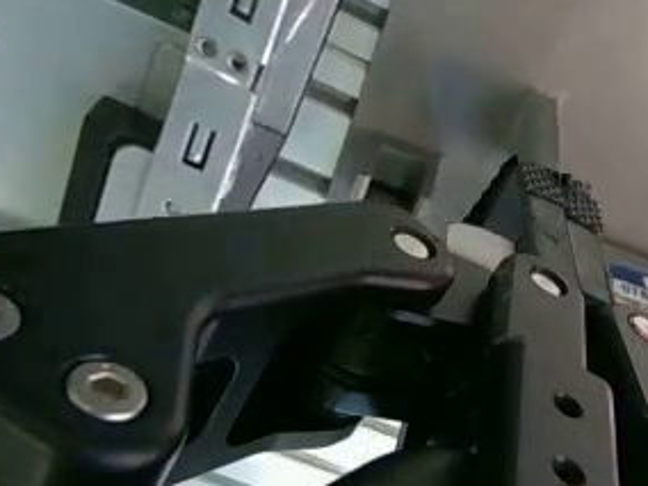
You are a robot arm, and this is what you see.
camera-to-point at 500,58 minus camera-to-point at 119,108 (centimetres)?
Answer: Around 13.2cm deeper.
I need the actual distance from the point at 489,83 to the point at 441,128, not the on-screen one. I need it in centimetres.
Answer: It comes to 2.8cm.
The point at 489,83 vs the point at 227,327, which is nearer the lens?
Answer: It's the point at 227,327.
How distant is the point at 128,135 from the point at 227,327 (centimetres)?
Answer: 13.0cm
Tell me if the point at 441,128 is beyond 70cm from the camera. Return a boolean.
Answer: False
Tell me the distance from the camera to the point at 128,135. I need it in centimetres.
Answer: Its depth is about 21.6cm.
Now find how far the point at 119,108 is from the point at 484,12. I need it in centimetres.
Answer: Somewhere around 17.4cm.
